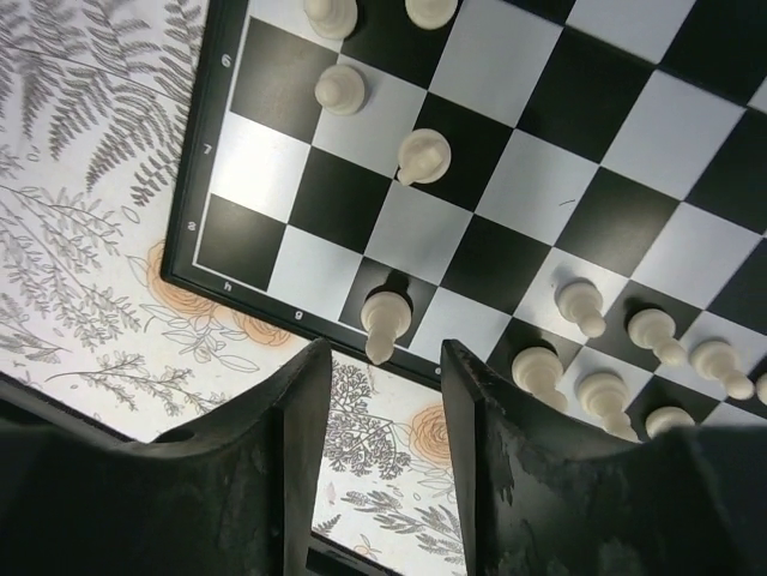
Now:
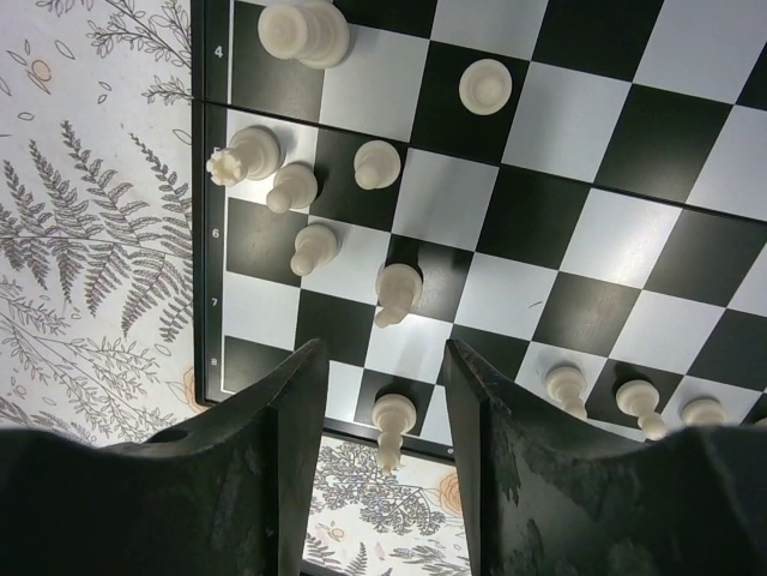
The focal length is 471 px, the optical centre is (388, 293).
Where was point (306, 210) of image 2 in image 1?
[337, 47]
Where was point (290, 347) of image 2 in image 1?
[283, 219]
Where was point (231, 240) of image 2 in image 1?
[243, 72]
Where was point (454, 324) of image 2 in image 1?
[474, 214]
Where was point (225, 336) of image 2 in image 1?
[211, 195]
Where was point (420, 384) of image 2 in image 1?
[420, 284]
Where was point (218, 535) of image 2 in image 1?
on the gripper
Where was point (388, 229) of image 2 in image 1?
[426, 86]
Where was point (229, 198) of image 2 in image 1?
[251, 17]
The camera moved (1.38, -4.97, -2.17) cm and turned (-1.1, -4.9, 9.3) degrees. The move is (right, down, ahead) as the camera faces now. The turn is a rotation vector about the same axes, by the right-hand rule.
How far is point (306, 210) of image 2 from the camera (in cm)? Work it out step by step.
Same point in image 1: (337, 47)
Lens distortion: small
Without the rotation = (337, 47) rotated by (1.1, 4.9, -9.3) degrees = (337, 46)
Shift in y = 46 - 210 = -164 px
Pixels from centre = 46 - 293 = -247 px
Depth = (focal length * move down - pixels from centre * move ahead) / shift = (471 * (-4.97) - (-247) * (-2.17)) / (-164) = (-2340.87 - 535.99) / (-164) = -2876.86 / (-164) = 17.5 cm
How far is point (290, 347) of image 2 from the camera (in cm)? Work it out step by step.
Same point in image 1: (283, 219)
Lens distortion: small
Without the rotation = (283, 219) rotated by (1.1, 4.9, -9.3) degrees = (313, 226)
Shift in y = 226 - 347 = -121 px
Pixels from centre = 226 - 293 = -67 px
Depth = (focal length * move down - pixels from centre * move ahead) / shift = (471 * (-4.97) - (-67) * (-2.17)) / (-121) = (-2340.87 - 145.39) / (-121) = -2486.26 / (-121) = 20.5 cm
